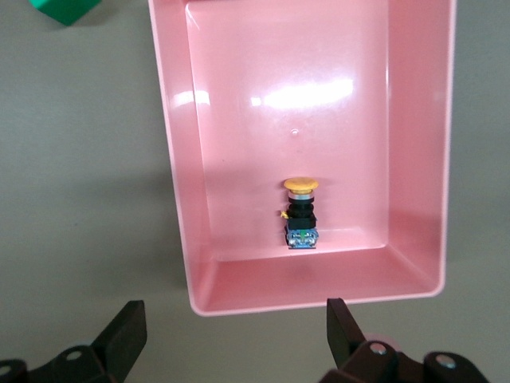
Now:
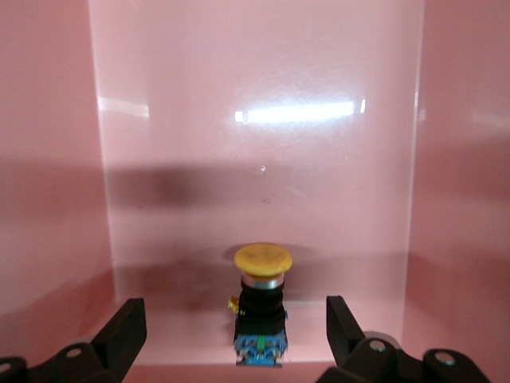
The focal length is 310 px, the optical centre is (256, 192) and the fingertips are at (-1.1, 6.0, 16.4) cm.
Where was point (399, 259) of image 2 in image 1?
[383, 183]
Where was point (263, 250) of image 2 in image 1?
[301, 179]
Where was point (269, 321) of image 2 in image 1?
[307, 220]
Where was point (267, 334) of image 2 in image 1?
[306, 228]
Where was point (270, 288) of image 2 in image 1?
[307, 199]
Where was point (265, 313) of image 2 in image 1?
[304, 215]
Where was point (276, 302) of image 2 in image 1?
[310, 208]
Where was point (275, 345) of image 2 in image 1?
[311, 235]
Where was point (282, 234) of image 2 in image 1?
[311, 171]
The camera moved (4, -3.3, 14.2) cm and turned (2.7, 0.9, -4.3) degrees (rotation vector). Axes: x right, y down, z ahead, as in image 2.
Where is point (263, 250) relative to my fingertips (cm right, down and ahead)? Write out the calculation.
Match in image 1: (301, 179)
Lens distortion: small
With the camera's turn undone = (301, 179) rotated by (-2.7, -0.9, 4.3) degrees = (296, 197)
Parallax in y = 197 − 250 = -53 px
Pixels from centre = 197 − 192 = 5 px
Depth = (focal length × move down − pixels from centre × move ahead) / parallax = (310 × (-3.3) − 5 × 14.2) / (-53) = (-1023 − 71) / (-53) = -1094 / (-53) = 20.6 cm
Right of the camera = (x − centre x) × depth / focal length = (263 − 256) × 20.6 / 310 = 0.5 cm
Down from the camera = (y − centre y) × depth / focal length = (250 − 192) × 20.6 / 310 = 3.9 cm
From the fingertips = (right, down, depth) − fingertips = (0.5, 3.9, 20.6) − (-1.1, 6.0, 16.4) = (1.6, -2.1, 4.2) cm
Is that point where the fingertips would close? no
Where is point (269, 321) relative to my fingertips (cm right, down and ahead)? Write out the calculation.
Match in image 1: (307, 220)
Lens distortion: small
With the camera's turn undone = (307, 220) rotated by (-2.7, -0.9, 4.3) degrees = (299, 238)
Parallax in y = 238 − 321 = -83 px
Pixels from centre = 238 − 192 = 46 px
Depth = (focal length × move down − pixels from centre × move ahead) / parallax = (310 × (-3.3) − 46 × 14.2) / (-83) = (-1023 − 653.2) / (-83) = -1676.2 / (-83) = 20.2 cm
Right of the camera = (x − centre x) × depth / focal length = (269 − 256) × 20.2 / 310 = 0.8 cm
Down from the camera = (y − centre y) × depth / focal length = (321 − 192) × 20.2 / 310 = 8.4 cm
From the fingertips = (right, down, depth) − fingertips = (0.8, 8.4, 20.2) − (-1.1, 6.0, 16.4) = (1.9, 2.4, 3.8) cm
Is that point where the fingertips would close? no
